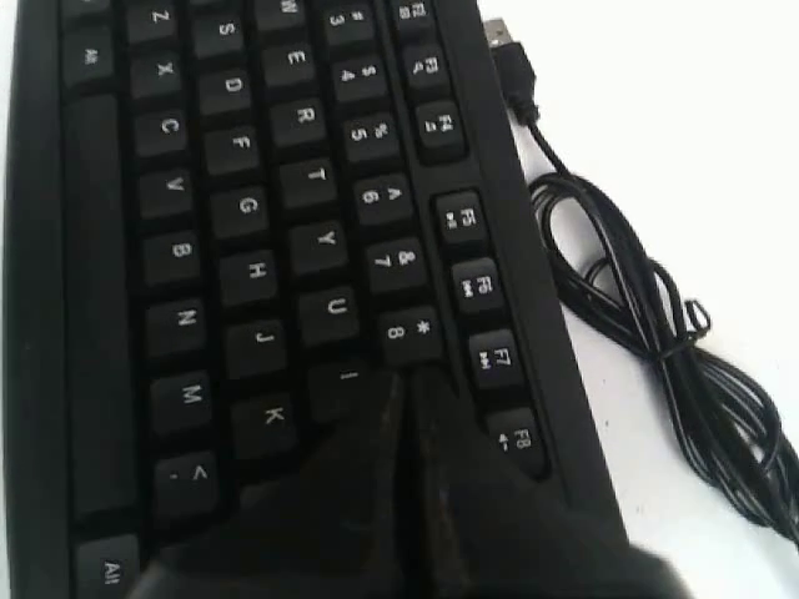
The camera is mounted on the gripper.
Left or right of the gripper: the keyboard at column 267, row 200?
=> left
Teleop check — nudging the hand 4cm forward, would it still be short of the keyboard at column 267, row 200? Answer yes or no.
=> Yes
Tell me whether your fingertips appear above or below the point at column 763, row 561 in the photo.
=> Above
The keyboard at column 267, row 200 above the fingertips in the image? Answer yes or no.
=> Yes
